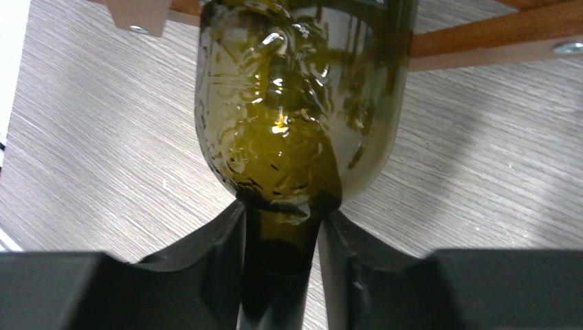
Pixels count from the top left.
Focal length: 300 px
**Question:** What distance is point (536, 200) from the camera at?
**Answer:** Point (536, 200) sits 6.0 in from the camera.

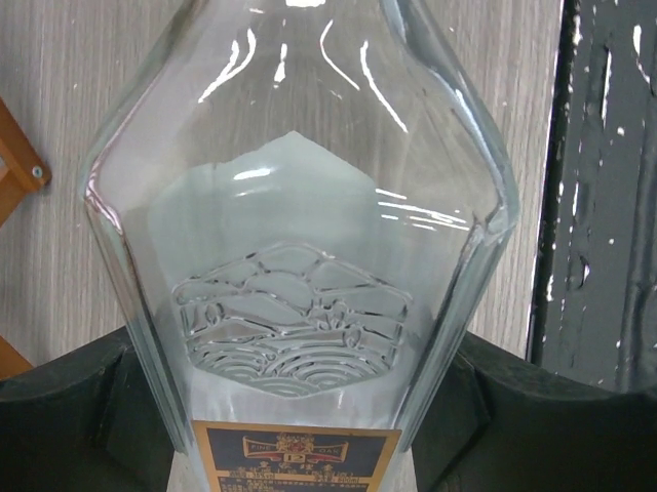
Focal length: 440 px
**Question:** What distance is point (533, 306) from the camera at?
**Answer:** Point (533, 306) sits 10.1 in from the camera.

